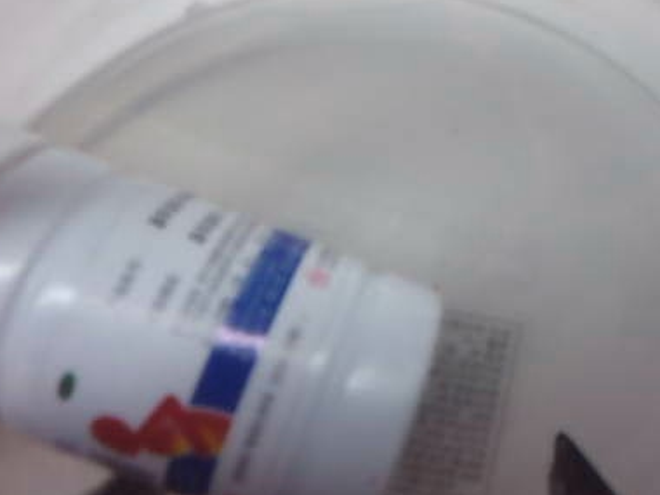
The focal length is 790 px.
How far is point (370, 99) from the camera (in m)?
0.12
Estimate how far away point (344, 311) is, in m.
0.09
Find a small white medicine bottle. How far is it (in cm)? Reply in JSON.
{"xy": [158, 348], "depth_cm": 8.1}
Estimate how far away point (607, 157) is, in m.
0.12
